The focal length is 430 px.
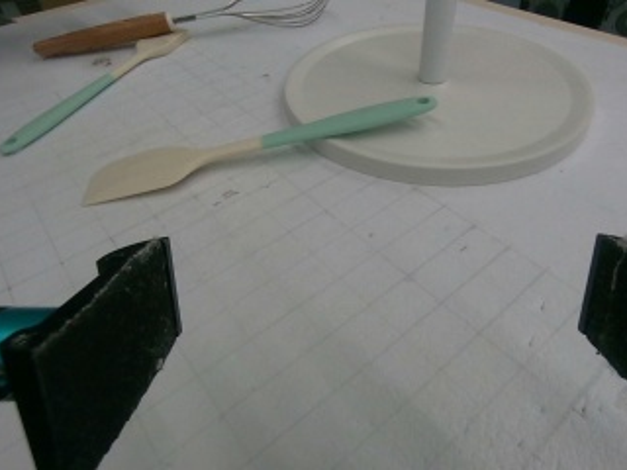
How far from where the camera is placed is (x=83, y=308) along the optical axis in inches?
2.49

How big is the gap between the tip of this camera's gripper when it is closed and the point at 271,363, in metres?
0.074

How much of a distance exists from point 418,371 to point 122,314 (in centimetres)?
11.7

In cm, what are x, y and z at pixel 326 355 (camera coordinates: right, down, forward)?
(0.5, 4.7, 16.5)

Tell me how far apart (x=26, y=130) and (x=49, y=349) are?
296 millimetres

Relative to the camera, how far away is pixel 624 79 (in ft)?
0.976

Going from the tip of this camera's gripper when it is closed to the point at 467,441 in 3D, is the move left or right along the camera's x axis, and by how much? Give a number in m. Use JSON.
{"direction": "right", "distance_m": 0.037}

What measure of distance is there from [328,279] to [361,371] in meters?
0.046

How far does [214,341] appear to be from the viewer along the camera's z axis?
0.174 m

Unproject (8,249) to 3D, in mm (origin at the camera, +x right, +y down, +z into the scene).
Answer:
(-154, 7, 221)

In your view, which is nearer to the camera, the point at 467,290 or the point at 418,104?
the point at 467,290

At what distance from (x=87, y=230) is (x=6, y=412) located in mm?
96

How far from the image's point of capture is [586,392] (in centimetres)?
14.5

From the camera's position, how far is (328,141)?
0.814 feet

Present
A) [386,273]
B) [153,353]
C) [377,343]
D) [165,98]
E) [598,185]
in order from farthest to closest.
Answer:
[165,98], [598,185], [386,273], [377,343], [153,353]

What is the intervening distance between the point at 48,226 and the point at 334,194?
0.154 metres

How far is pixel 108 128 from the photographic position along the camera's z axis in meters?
0.300

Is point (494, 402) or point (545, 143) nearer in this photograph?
point (494, 402)

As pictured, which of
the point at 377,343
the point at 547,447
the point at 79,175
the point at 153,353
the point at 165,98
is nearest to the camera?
the point at 153,353

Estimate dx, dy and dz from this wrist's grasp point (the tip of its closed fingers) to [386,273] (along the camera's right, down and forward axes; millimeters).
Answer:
(19, 9, 78)

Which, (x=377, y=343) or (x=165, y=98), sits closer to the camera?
(x=377, y=343)

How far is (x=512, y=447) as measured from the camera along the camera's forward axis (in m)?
0.136

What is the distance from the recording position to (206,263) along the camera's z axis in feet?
0.669

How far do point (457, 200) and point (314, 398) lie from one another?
0.127 meters

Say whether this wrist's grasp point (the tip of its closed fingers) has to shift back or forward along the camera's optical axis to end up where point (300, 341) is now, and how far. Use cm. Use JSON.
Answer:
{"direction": "forward", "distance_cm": 5.8}

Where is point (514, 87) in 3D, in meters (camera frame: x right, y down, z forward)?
(0.134, -0.098, 0.275)

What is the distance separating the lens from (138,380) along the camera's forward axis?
77mm
